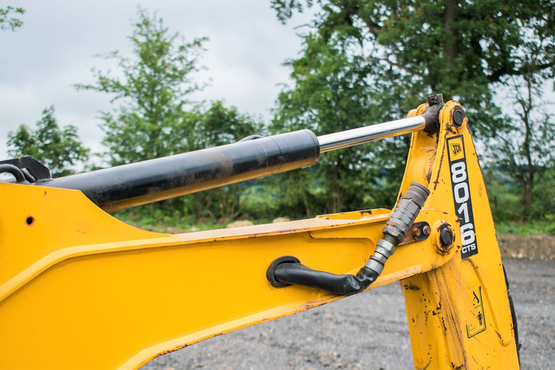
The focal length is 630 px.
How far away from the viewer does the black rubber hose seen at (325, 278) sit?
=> About 1.19 meters.
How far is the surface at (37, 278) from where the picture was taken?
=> It's 1.00 meters away.
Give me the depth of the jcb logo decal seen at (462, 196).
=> I'd say 1.45 meters.
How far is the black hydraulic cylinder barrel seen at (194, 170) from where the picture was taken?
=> Maybe 1.20 meters.
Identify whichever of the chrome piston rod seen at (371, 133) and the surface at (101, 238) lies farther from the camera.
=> Looks like the chrome piston rod seen at (371, 133).
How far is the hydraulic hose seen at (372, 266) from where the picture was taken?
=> 1.23 meters from the camera.
